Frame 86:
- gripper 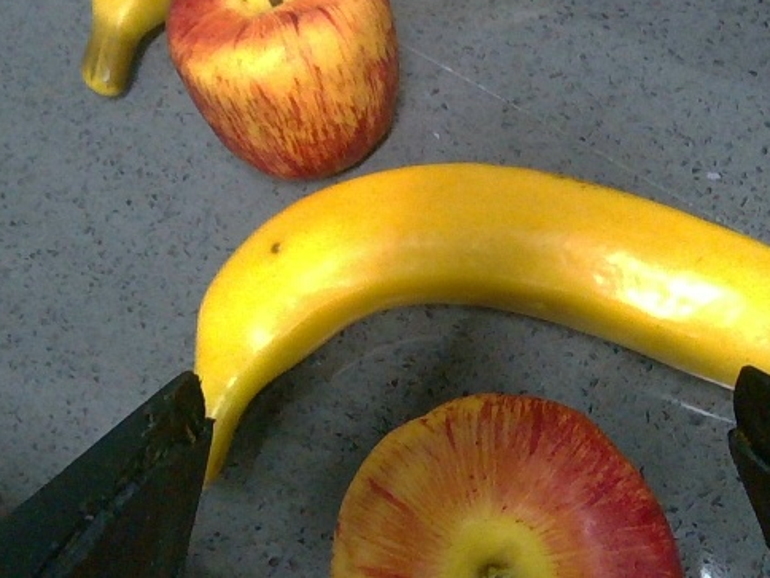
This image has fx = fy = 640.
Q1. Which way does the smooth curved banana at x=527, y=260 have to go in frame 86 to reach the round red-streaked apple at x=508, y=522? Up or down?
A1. down

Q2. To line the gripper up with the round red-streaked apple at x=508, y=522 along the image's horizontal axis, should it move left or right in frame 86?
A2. right

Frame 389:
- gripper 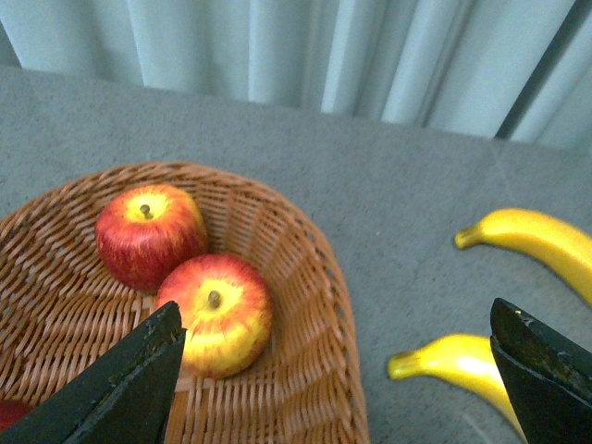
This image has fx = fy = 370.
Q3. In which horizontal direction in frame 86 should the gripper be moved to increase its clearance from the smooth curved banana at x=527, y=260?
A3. left

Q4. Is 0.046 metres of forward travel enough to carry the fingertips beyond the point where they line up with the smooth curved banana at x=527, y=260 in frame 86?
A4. nope

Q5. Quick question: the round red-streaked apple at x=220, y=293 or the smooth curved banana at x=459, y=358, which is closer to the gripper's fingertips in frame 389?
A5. the round red-streaked apple

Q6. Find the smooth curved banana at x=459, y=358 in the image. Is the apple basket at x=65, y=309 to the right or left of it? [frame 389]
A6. left

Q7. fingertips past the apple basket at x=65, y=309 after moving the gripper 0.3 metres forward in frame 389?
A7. yep

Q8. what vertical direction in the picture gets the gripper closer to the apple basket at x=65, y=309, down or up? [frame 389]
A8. down

